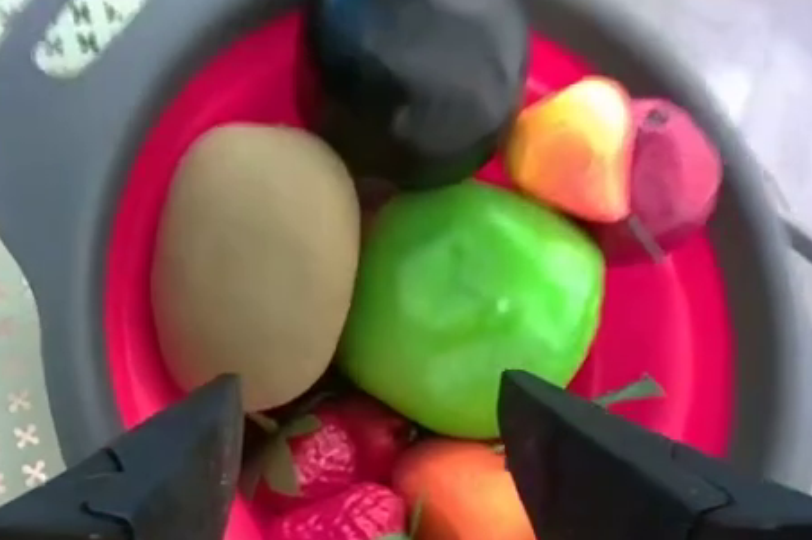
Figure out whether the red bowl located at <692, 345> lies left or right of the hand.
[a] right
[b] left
a

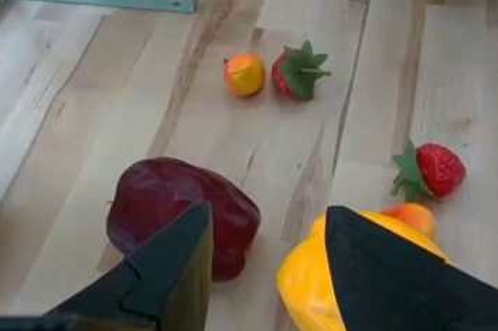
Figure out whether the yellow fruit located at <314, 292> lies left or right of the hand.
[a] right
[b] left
a

